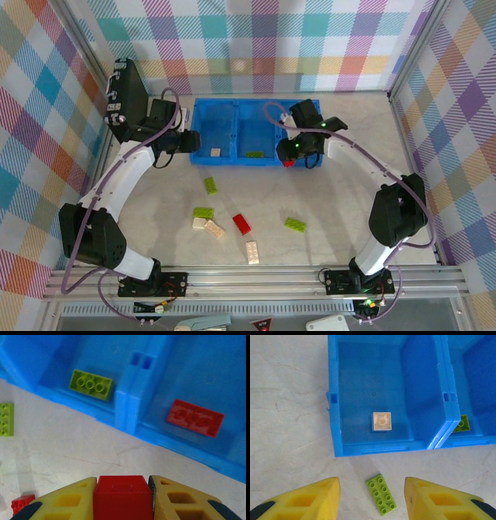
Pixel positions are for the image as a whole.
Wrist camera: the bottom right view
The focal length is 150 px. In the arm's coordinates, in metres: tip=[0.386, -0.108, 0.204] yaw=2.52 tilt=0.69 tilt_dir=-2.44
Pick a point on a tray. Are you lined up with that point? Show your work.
Tray: at (333, 392)
Going straight down, the gripper lands at: (351, 468)
Offset right in the picture ≈ -0.030 m
Offset up in the picture ≈ 0.088 m
Picture right, in the arm's axes = (cos(yaw), sin(yaw)) = (cos(2.52), sin(2.52)) = (-0.813, 0.582)
Picture up, in the arm's axes = (-sin(yaw), cos(yaw)) = (-0.582, -0.813)
Move = offset right * picture right + offset up * picture up = -0.030 * (-0.813, 0.582) + 0.088 * (-0.582, -0.813) = (-0.027, -0.089) m
New position = tip + move = (0.386, -0.108) + (-0.027, -0.089) = (0.359, -0.197) m
Distance to move = sqrt((-0.027)^2 + (-0.089)^2) = 0.093 m
Lined up (within 0.02 m)? 0.093 >= 0.02, so no
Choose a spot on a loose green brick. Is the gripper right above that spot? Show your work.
Loose green brick: at (382, 495)
Going straight down, the gripper lands at: (351, 468)
Offset right in the picture ≈ 0.053 m
Offset up in the picture ≈ -0.045 m
Picture right, in the arm's axes = (cos(yaw), sin(yaw)) = (cos(2.52), sin(2.52)) = (-0.813, 0.582)
Picture up, in the arm's axes = (-sin(yaw), cos(yaw)) = (-0.582, -0.813)
Move = offset right * picture right + offset up * picture up = 0.053 * (-0.813, 0.582) + (-0.045) * (-0.582, -0.813) = (-0.017, 0.067) m
New position = tip + move = (0.386, -0.108) + (-0.017, 0.067) = (0.369, -0.041) m
Distance to move = sqrt((-0.017)^2 + 0.067^2) = 0.069 m
Lined up (within 0.02 m)? 0.069 >= 0.02, so no
